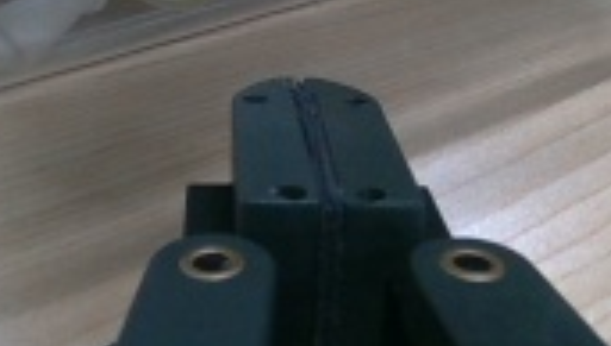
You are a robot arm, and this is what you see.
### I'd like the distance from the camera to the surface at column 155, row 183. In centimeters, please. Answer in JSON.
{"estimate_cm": 20.1}

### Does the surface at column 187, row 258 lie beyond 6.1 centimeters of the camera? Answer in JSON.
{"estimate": true}

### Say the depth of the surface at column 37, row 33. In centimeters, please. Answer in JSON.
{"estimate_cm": 17.7}

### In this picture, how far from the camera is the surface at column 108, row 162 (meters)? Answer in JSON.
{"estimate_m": 0.202}

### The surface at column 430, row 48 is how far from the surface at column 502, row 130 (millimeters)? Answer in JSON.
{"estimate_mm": 36}

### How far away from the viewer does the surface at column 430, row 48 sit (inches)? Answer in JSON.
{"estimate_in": 10.0}

